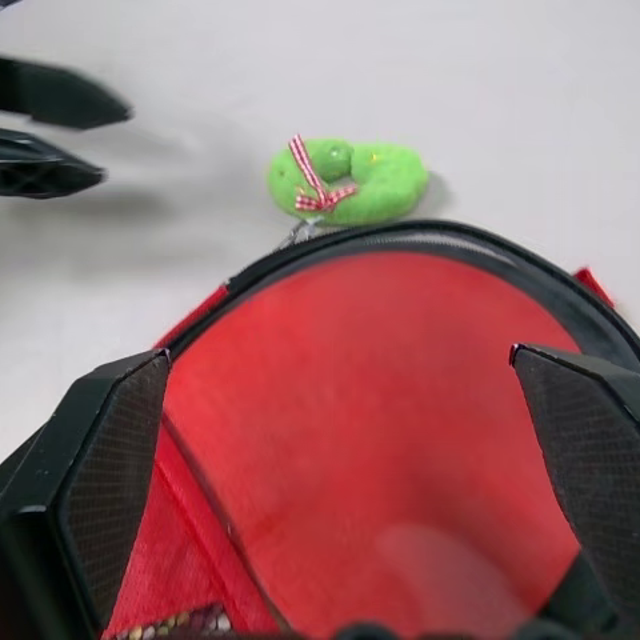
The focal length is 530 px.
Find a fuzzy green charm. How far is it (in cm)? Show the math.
Pixel: (390, 176)
Opposite edges: (268, 175), (425, 190)
Span in pixels = sqrt((425 - 268)^2 + (190 - 175)^2) = 158 px
Physical span ≈ 7.8 cm
Distance from the camera = focal length * physical span / span in pixels = 530 * 7.8 / 158 = 26.2 cm
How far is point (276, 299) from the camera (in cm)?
21.4
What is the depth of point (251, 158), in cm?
30.4
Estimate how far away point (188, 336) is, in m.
0.211
